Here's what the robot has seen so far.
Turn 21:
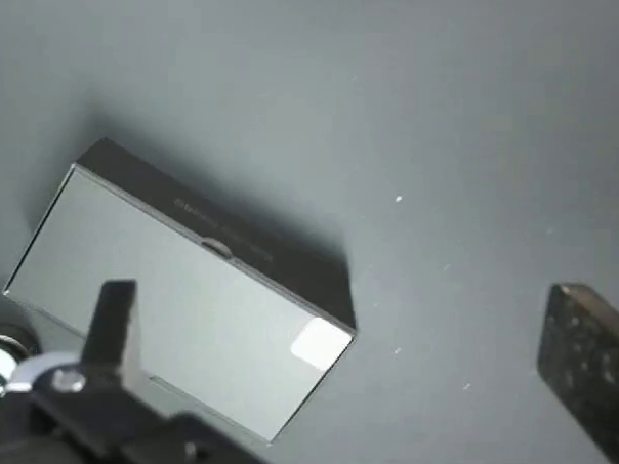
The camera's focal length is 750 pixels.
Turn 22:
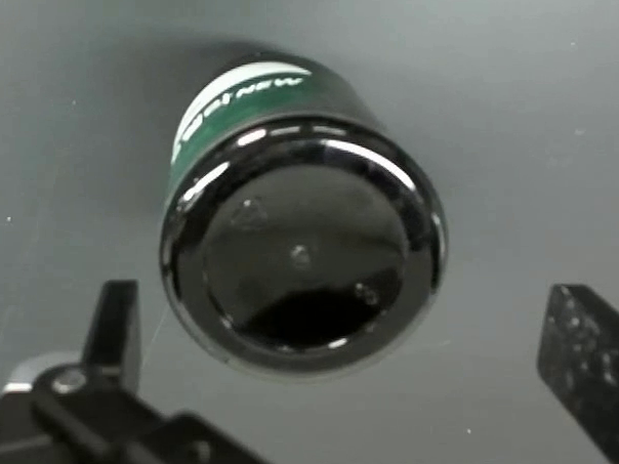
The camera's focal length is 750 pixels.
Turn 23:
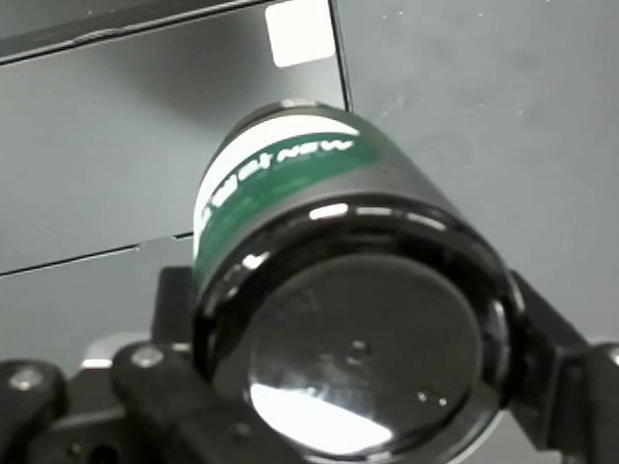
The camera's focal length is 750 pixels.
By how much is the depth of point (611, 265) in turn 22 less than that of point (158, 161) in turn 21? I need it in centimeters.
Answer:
19.8 cm
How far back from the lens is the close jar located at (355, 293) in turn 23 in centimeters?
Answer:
Roughly 13.9 cm
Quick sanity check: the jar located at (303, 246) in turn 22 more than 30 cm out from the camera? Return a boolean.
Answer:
False
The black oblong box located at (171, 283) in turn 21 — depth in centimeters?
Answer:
Roughly 44.9 cm
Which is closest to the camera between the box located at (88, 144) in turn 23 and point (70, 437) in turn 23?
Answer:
Point (70, 437) in turn 23
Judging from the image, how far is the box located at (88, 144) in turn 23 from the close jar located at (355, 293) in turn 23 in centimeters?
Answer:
Roughly 21.9 cm
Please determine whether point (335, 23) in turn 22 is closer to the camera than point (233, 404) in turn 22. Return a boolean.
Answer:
True
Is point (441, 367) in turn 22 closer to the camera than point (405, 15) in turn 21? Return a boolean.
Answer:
True
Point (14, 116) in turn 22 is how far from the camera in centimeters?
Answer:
Roughly 26.0 cm
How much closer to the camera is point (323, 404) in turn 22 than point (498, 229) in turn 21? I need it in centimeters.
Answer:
20.8 cm
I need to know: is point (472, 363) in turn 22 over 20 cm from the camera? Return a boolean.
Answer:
True
